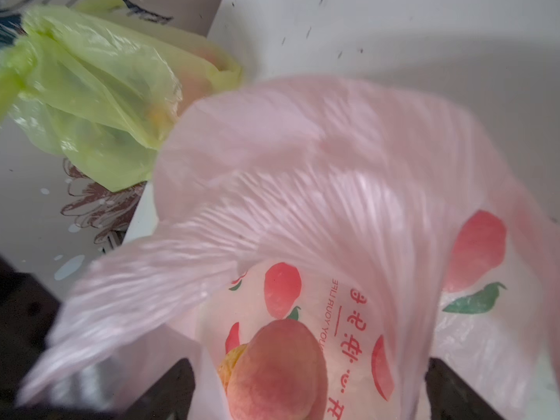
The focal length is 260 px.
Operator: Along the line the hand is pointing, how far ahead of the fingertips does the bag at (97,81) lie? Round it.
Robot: That'd be 27 centimeters.
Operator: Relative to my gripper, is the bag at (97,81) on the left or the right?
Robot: From what I can see, left.
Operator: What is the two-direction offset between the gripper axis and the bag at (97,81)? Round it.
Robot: You'd move 25 centimeters left and 9 centimeters up.
